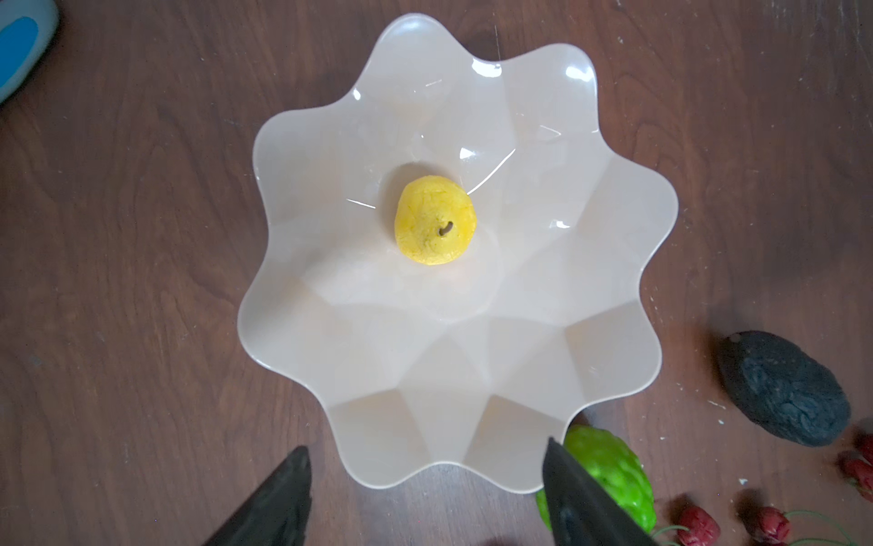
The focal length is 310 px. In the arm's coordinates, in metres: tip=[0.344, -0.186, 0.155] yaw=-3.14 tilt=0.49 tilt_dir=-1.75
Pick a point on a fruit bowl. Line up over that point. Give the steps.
Fruit bowl: at (544, 118)
Spot straight below the gripper: (409, 358)
Offset right in the picture ≈ 0.091 m
Offset up in the picture ≈ 0.156 m
Picture right, in the arm's axes = (cos(yaw), sin(yaw)) = (cos(-3.14), sin(-3.14)) = (-1.000, -0.002)
Picture up, in the arm's axes = (-sin(yaw), cos(yaw)) = (0.002, -1.000)
Move = offset right × picture right + offset up × picture up = 0.091 × (-1.000, -0.002) + 0.156 × (0.002, -1.000) = (-0.091, -0.156) m
New position = tip + move = (0.344, -0.186) + (-0.091, -0.156) = (0.253, -0.342) m
Distance to move = √((-0.091)² + (-0.156)²) = 0.181 m
Lined up already (within 0.02 m)? 0.181 ≥ 0.02, so no
